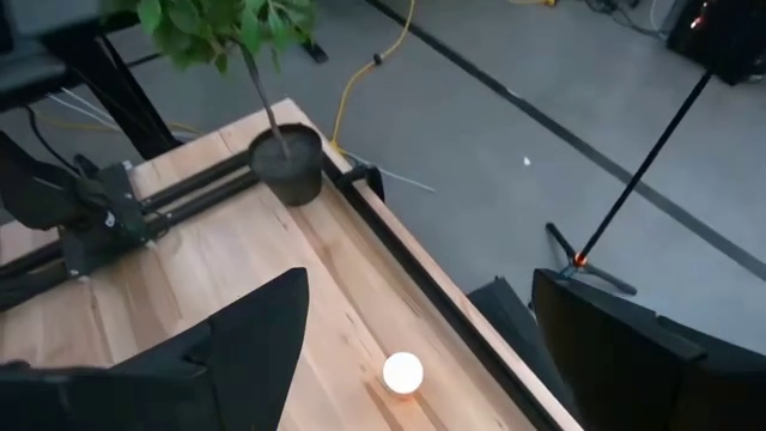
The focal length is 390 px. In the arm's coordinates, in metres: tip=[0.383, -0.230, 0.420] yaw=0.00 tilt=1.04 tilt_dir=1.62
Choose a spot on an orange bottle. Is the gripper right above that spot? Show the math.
Orange bottle: at (403, 371)
Where the gripper would land: below the picture
Offset right in the picture ≈ -0.027 m
Offset up in the picture ≈ 0.083 m
Picture right, in the arm's axes = (cos(yaw), sin(yaw)) = (cos(0.00), sin(0.00)) = (1.000, 0.000)
Picture up, in the arm's axes = (-sin(yaw), cos(yaw)) = (0.000, 1.000)
Move = offset right × picture right + offset up × picture up = -0.027 × (1.000, 0.000) + 0.083 × (0.000, 1.000) = (-0.027, 0.083) m
Goal = tip + move = (0.383, -0.230) + (-0.027, 0.083) = (0.356, -0.147) m
Length of the move = √((-0.027)² + 0.083²) = 0.087 m
Lined up (within 0.02 m)? 0.087 ≥ 0.02, so no
